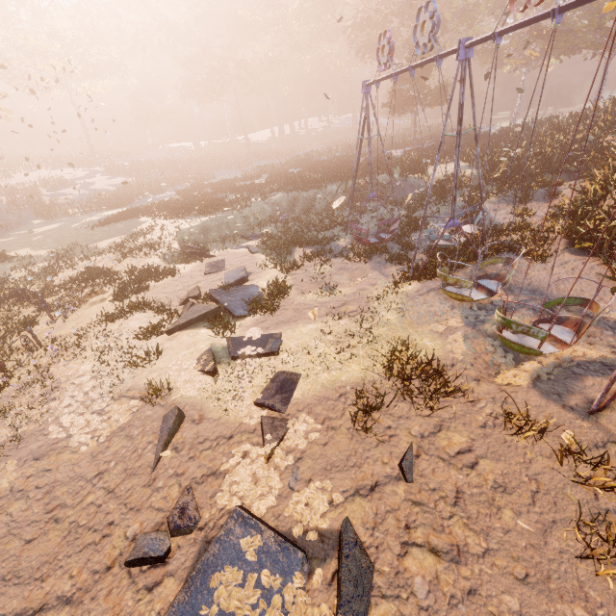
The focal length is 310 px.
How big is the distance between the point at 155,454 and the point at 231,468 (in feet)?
5.63

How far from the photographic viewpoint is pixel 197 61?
4672cm

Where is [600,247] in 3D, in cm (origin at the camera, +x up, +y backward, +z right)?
(187, -959, 909)

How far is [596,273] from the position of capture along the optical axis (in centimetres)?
838

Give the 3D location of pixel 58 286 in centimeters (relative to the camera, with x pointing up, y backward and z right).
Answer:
(103, -1466, -1189)

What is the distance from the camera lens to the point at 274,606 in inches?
149

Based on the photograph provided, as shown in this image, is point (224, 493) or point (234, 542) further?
point (224, 493)

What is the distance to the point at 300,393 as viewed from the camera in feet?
22.6

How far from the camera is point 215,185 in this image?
32.5 m

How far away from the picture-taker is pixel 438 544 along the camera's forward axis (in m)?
4.14

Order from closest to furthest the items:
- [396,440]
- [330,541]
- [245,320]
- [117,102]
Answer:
[330,541], [396,440], [245,320], [117,102]

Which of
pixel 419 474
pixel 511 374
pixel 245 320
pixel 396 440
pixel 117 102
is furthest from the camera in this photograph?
pixel 117 102

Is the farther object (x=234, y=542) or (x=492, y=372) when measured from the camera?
(x=492, y=372)

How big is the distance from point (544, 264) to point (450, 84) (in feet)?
106

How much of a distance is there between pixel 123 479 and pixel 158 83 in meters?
69.1

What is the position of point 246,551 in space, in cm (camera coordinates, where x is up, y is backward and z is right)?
(-339, -430, -85)

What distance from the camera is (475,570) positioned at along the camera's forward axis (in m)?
3.85

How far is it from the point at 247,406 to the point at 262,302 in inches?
159

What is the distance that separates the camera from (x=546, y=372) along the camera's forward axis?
22.0ft

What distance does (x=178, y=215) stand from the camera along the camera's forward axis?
71.7ft

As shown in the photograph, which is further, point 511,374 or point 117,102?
point 117,102

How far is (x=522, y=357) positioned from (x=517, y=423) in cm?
275

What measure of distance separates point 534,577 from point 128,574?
212 inches
